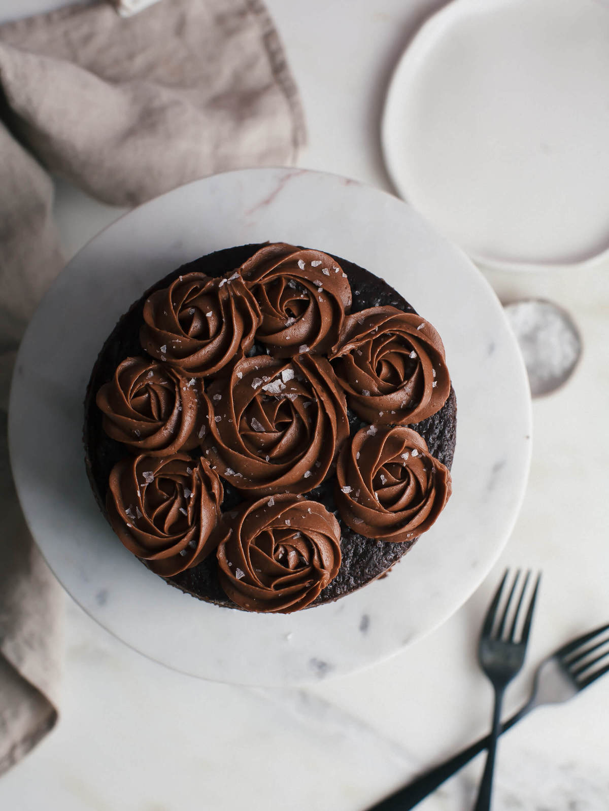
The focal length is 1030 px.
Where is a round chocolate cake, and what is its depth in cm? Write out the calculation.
Location: (269, 428)
Edges: (87, 467), (450, 389)
Span in the image = sqrt((450 - 87)^2 + (467 - 389)^2) = 371 px
Physical span: about 15.2 cm
Distance from the camera = focal length * physical span / span in the image = 1030 * 15.2 / 371 = 42.2 cm
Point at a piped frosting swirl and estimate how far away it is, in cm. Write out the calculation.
Location: (278, 555)
Edges: (227, 594), (331, 514)
Span in the image = sqrt((331 - 227)^2 + (594 - 514)^2) = 131 px
Physical span: about 5.3 cm
Distance from the camera = focal length * physical span / span in the image = 1030 * 5.3 / 131 = 41.7 cm
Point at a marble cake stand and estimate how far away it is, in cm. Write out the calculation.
Location: (335, 234)
Edges: (14, 457), (526, 396)
Span in the image = sqrt((526 - 14)^2 + (457 - 396)^2) = 516 px
Physical span: about 23.5 cm
Distance from the camera = focal length * physical span / span in the image = 1030 * 23.5 / 516 = 46.9 cm
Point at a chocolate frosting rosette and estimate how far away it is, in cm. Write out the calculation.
Location: (275, 424)
Edges: (225, 478), (331, 367)
Span in the image = sqrt((331 - 225)^2 + (478 - 367)^2) = 153 px
Physical span: about 6.2 cm
Distance from the camera = focal length * physical span / span in the image = 1030 * 6.2 / 153 = 41.7 cm
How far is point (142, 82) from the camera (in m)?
0.537
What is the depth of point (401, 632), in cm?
46.7
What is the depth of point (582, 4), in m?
0.572
